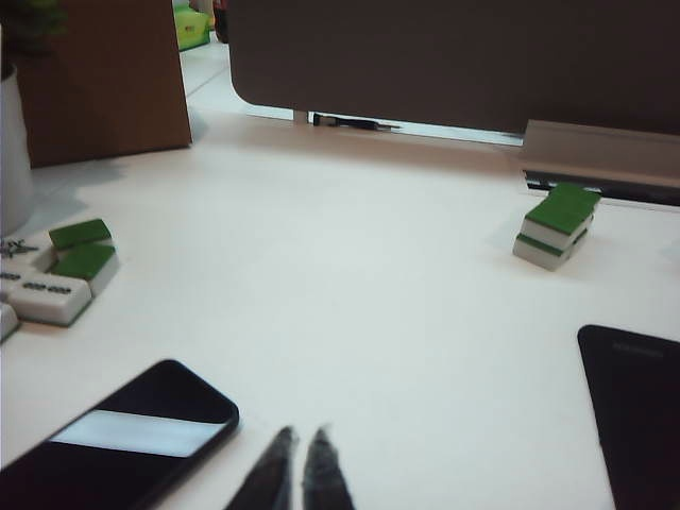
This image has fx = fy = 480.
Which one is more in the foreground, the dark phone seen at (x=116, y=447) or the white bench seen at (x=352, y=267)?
the dark phone
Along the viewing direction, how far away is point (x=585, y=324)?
about 395 mm
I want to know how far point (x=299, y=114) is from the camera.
about 729 mm
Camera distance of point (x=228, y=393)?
about 315 mm
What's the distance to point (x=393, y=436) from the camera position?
about 297 mm
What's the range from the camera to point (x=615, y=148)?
about 640 mm
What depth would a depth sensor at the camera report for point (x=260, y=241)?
about 465 mm
